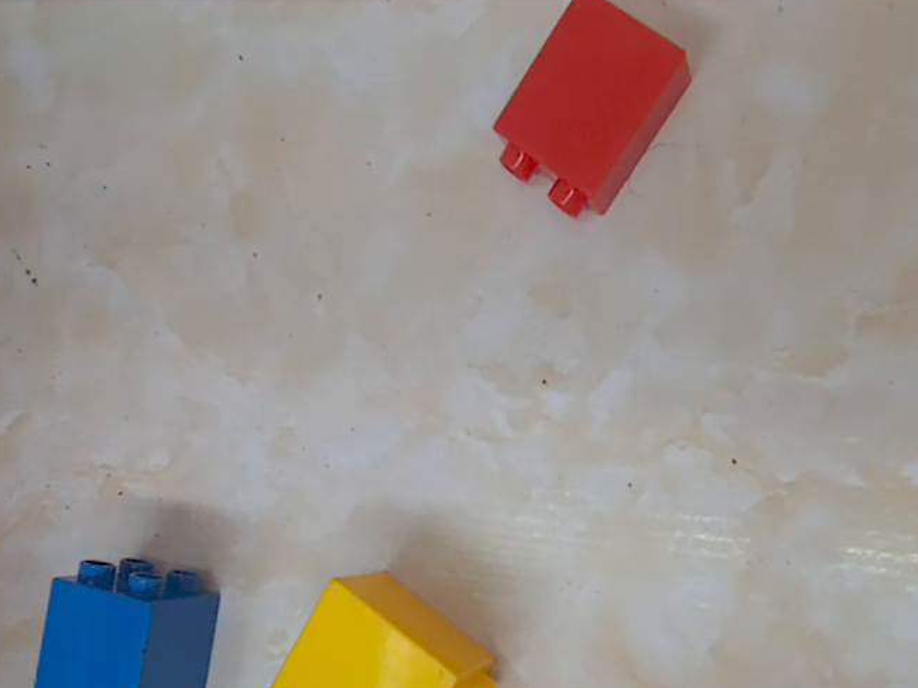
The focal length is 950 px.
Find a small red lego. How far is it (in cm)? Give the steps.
Pixel: (606, 81)
Edges: (528, 69), (647, 146)
Span in the image = sqrt((647 - 528)**2 + (146 - 69)**2) = 142 px
Real span ~ 3.5 cm
Distance from the camera = focal length * real span / span in the image = 950 * 3.5 / 142 = 23.4 cm
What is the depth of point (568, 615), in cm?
24.1
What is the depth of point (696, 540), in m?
0.233
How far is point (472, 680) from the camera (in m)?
0.231
